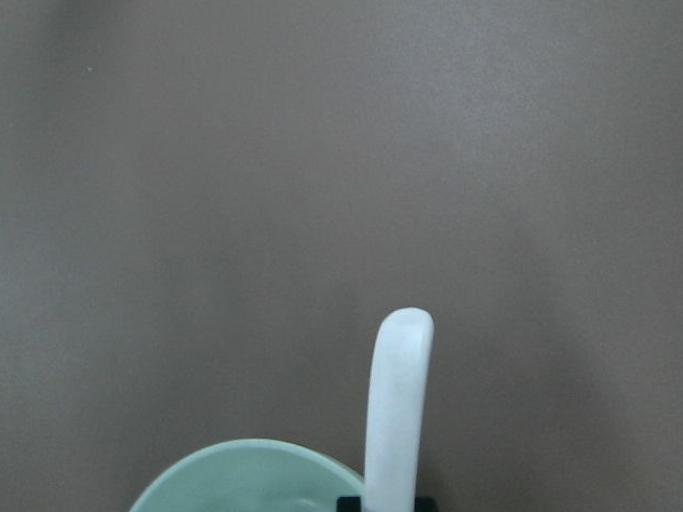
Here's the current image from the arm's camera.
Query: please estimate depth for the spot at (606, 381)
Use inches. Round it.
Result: 8
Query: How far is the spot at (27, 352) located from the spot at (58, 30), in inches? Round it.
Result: 9
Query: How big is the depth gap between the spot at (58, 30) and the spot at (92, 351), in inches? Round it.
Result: 3
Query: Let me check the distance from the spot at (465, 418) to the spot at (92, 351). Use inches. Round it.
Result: 8
